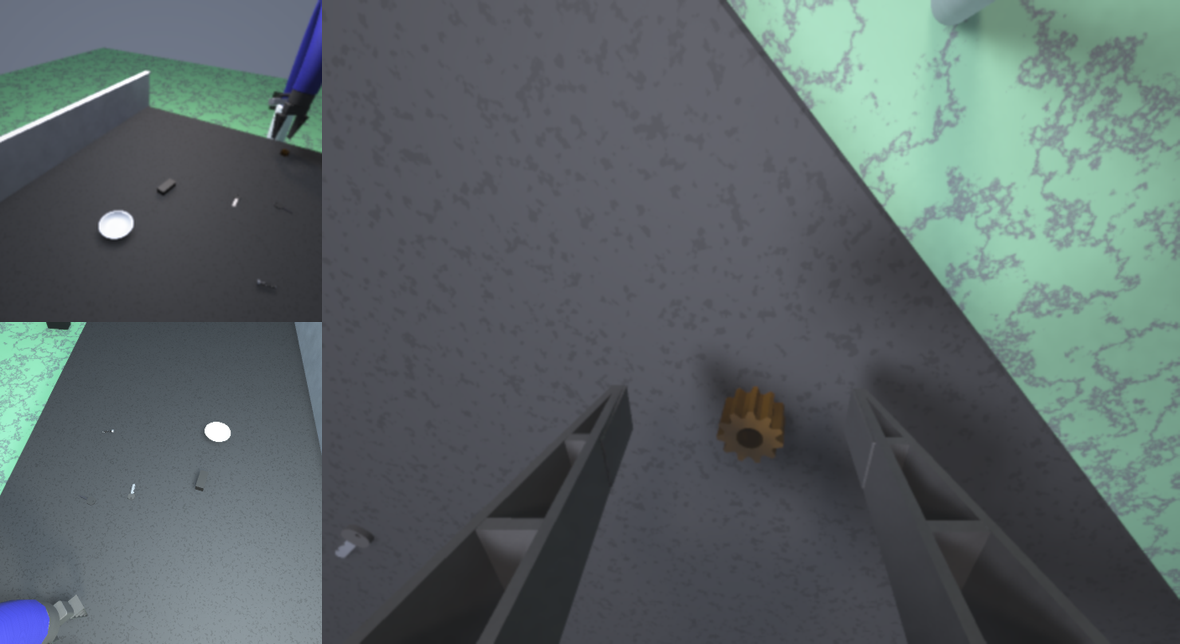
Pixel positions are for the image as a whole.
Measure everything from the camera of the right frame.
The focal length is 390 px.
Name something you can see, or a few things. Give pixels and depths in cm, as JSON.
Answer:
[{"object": "key", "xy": [353, 539], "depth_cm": 27.6}, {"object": "gear", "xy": [751, 416], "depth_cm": 15.8}]

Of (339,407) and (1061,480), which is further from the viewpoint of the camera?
(339,407)

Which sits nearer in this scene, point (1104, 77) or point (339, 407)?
point (339, 407)

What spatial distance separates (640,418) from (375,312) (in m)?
0.132

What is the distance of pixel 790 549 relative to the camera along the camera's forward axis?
0.223 meters

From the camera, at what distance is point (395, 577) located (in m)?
0.304

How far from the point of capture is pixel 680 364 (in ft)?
0.563

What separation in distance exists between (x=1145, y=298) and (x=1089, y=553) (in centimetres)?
115.4

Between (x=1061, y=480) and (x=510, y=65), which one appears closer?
(x=510, y=65)

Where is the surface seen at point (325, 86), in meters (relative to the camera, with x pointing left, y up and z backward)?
(0.149, 0.083, -0.135)

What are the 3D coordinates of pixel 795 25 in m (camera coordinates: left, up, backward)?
(-0.092, 0.622, -0.812)

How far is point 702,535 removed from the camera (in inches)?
8.95

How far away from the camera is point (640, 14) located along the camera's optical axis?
11.4cm

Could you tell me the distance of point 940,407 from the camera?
0.540 ft

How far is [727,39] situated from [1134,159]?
1150 mm

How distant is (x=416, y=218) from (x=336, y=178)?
3.2cm

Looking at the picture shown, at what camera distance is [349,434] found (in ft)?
0.740

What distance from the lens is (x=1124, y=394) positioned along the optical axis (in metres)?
1.107
